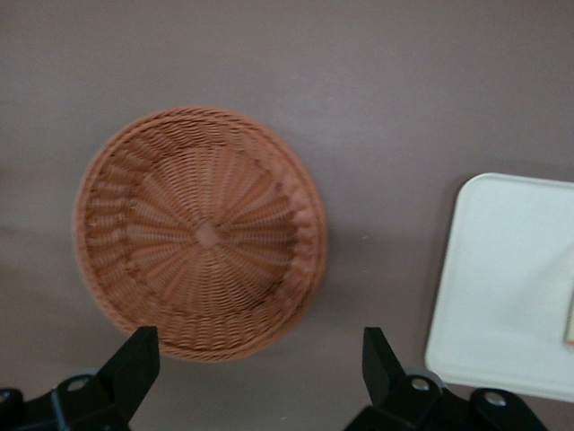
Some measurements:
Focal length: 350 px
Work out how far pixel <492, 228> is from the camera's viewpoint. 41.8 cm.
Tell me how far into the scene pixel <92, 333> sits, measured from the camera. 48.1 cm.
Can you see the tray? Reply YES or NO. YES.
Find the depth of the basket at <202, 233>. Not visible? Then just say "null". 43.6 cm.
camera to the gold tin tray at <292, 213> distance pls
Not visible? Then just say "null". null
